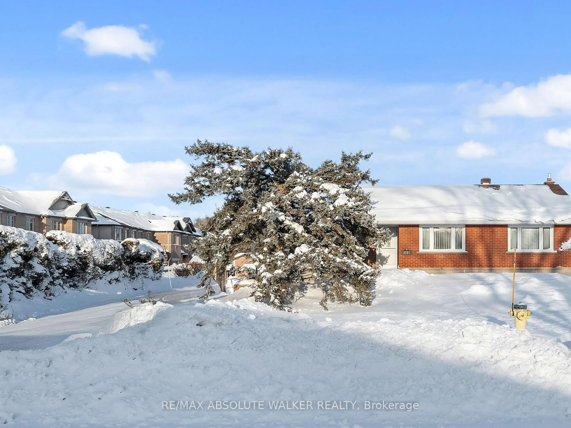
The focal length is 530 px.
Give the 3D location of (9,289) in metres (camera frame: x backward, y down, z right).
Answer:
(-21.92, 3.15, -11.45)

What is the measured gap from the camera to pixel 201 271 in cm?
2181

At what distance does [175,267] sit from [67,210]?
11674 mm

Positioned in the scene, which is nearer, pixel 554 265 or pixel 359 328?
pixel 359 328

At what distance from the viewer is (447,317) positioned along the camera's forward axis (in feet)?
44.9

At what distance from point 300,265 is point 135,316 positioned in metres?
5.08

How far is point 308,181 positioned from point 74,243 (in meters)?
17.8

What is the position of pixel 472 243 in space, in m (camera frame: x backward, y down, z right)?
(-22.75, 1.30, 8.11)

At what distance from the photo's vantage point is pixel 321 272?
53.1 feet

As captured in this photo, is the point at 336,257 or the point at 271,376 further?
the point at 336,257

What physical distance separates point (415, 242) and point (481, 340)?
44.4 feet

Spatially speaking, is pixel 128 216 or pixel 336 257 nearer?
pixel 336 257

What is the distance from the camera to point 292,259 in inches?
627

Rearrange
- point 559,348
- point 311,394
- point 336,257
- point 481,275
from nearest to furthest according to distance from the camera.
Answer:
1. point 311,394
2. point 559,348
3. point 336,257
4. point 481,275

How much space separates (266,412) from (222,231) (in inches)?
435

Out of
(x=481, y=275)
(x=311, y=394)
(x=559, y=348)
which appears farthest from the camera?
(x=481, y=275)

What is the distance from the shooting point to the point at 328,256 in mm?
15731

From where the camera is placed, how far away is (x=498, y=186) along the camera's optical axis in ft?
89.6

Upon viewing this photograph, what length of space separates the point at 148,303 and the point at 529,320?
10165mm

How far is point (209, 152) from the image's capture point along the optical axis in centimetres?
1795

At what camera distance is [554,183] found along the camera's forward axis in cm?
2737

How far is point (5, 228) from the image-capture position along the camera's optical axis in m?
22.5

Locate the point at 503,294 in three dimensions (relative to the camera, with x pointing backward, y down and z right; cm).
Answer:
(-1742, 269, 726)
